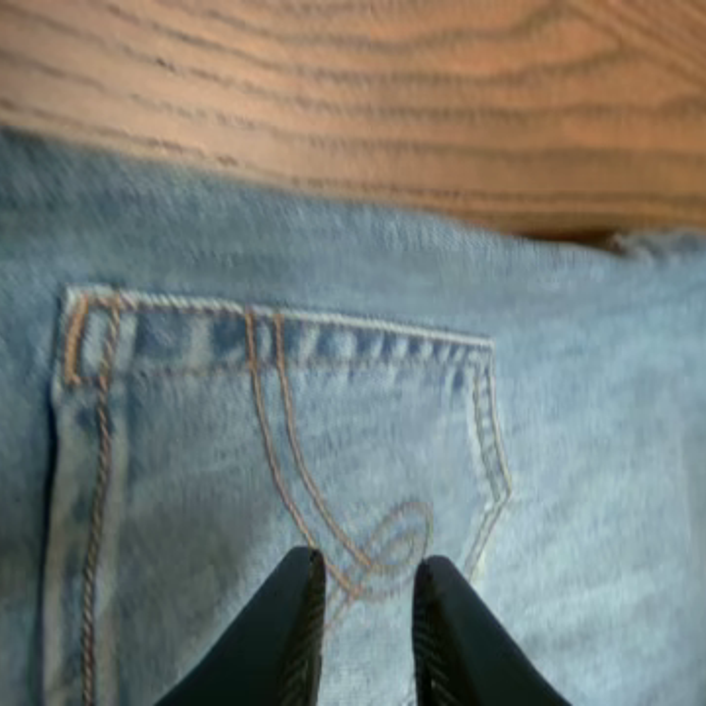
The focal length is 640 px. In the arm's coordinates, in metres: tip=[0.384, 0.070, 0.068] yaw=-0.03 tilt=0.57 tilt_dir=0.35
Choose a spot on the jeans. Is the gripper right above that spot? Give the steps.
Jeans: at (124, 373)
Where the gripper would land: (212, 423)
Gap right in the image: about -0.019 m
Gap up in the image: about 0.015 m
Image right, in the arm's axes = (cos(yaw), sin(yaw)) = (cos(-0.03), sin(-0.03)) = (1.000, -0.030)
Image up, in the arm's axes = (-sin(yaw), cos(yaw)) = (0.030, 1.000)
Move = gap right * image right + gap up * image up = -0.019 * (1.000, -0.030) + 0.015 * (0.030, 1.000) = (-0.019, 0.016) m
Goal = tip + move = (0.384, 0.070) + (-0.019, 0.016) = (0.365, 0.086) m
Length of the move = sqrt((-0.019)^2 + 0.016^2) = 0.025 m
Lined up (within 0.02 m)? 0.025 >= 0.02, so no
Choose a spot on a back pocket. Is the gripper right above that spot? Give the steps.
Back pocket: at (273, 430)
Where the gripper would land: (212, 423)
Gap right in the image: about 0.016 m
Gap up in the image: about -0.005 m
Image right, in the arm's axes = (cos(yaw), sin(yaw)) = (cos(-0.03), sin(-0.03)) = (1.000, -0.030)
Image up, in the arm's axes = (-sin(yaw), cos(yaw)) = (0.030, 1.000)
Move = gap right * image right + gap up * image up = 0.016 * (1.000, -0.030) + (-0.005) * (0.030, 1.000) = (0.016, -0.005) m
Goal = tip + move = (0.384, 0.070) + (0.016, -0.005) = (0.400, 0.065) m
Length of the move = sqrt(0.016^2 + (-0.005)^2) = 0.017 m
Lined up (within 0.02 m)? 0.017 < 0.02, so yes
